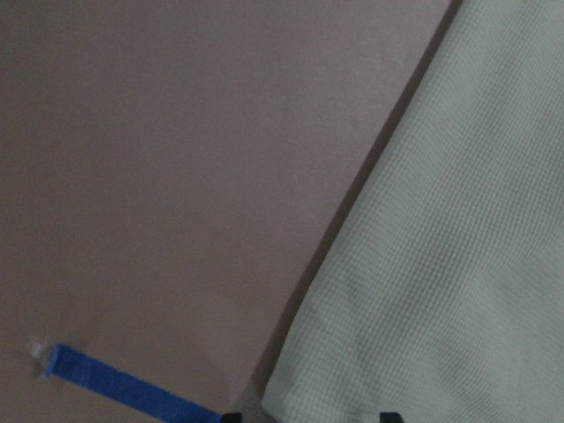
Depth estimate for point (314, 183), please.
Answer: From the look of it, point (314, 183) is 17.0 cm from the camera.
how far away is point (157, 368) from the camera in this shot
Answer: Point (157, 368) has a depth from the camera of 15.3 cm.
Depth of point (119, 367) from the viewer?
Answer: Point (119, 367) sits 14.9 cm from the camera.
I'm wondering how far point (247, 19) is from point (119, 367).
Answer: Going straight from point (119, 367) to point (247, 19) covers 13.8 cm.
Say whether point (182, 116) is located less than 30 cm from the camera that shot this.
Answer: yes
quick q: point (480, 94) under 40 cm from the cam?
Answer: yes
